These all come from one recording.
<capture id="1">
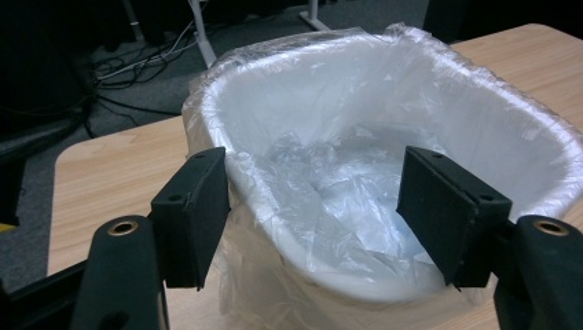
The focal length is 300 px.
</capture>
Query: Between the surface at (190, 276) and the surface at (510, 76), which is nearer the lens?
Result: surface at (190, 276)
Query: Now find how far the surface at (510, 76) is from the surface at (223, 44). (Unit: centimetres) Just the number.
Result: 173.6
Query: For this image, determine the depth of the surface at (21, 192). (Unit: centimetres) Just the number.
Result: 108.0
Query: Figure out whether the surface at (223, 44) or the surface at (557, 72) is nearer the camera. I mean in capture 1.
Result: surface at (557, 72)
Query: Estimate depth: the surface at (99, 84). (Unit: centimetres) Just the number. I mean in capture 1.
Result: 154.9
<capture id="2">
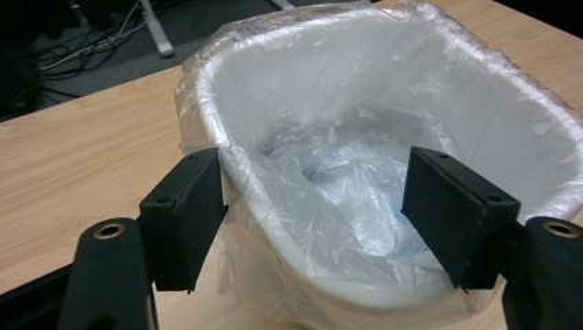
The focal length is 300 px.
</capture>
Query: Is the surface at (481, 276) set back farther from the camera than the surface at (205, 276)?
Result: no
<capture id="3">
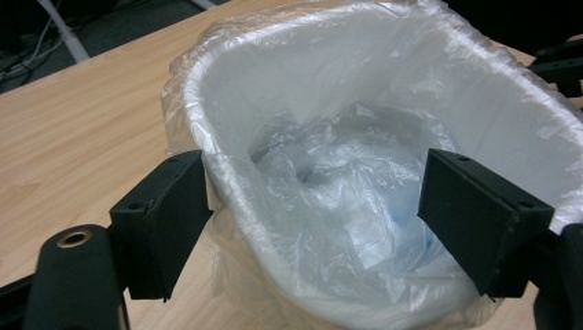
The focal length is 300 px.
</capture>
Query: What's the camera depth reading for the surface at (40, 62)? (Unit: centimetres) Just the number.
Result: 157.1
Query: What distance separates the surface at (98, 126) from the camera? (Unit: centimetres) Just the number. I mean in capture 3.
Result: 33.7
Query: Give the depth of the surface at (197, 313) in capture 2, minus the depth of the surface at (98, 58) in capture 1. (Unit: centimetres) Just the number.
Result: -152.0
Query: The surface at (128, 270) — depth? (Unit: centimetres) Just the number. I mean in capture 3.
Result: 6.9
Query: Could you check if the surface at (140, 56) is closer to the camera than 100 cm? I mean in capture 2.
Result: no
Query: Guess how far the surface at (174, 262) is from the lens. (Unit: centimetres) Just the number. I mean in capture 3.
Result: 7.6
